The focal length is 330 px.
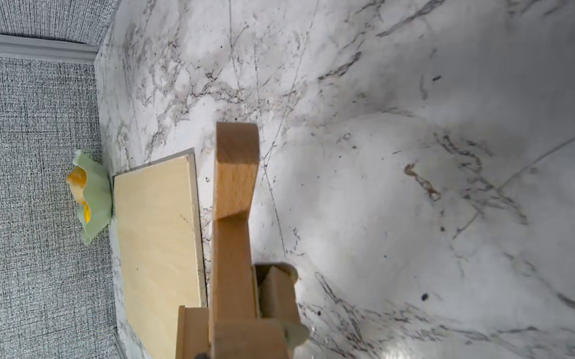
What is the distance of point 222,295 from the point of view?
0.280 ft

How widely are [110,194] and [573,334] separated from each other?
745 mm

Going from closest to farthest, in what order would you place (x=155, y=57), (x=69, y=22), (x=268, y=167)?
(x=268, y=167) → (x=155, y=57) → (x=69, y=22)

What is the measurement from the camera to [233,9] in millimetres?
246

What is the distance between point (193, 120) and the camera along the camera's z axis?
322 mm

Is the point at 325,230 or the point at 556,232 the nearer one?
the point at 556,232

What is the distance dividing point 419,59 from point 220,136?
0.09 meters

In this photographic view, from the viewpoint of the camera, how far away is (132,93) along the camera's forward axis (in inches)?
19.49

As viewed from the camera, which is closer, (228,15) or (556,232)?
(556,232)

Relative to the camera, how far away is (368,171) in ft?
0.54

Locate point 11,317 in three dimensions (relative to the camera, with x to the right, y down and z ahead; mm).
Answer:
(-707, 329, 752)

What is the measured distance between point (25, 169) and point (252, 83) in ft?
2.63

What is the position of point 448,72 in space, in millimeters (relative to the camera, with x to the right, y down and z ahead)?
(59, -37, 135)

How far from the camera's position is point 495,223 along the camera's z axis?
0.418ft

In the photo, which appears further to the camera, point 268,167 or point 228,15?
point 228,15

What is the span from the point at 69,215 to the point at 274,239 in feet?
2.68

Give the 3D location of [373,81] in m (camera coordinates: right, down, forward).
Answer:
(0.038, -0.042, 0.160)

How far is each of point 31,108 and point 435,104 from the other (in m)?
0.92

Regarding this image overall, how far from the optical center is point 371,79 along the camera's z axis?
0.16m

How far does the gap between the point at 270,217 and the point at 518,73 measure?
0.15 meters

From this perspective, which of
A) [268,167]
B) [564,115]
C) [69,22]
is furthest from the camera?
[69,22]

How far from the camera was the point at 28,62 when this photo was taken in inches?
28.52

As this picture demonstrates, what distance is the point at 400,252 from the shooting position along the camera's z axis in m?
0.16
